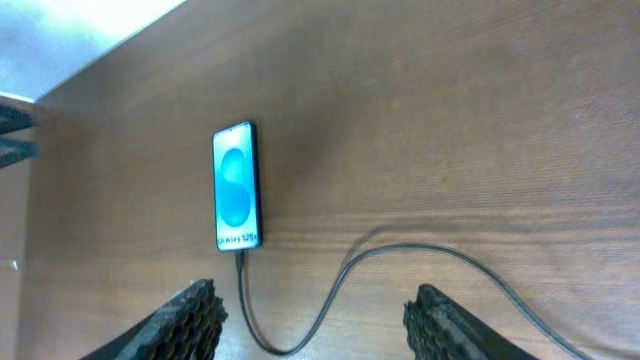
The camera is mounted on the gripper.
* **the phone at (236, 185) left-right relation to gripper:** Left.
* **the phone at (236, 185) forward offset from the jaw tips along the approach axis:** 30 cm.
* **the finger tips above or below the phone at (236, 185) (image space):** Below.
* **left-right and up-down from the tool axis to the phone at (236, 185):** 10 cm to the left, then 11 cm down.
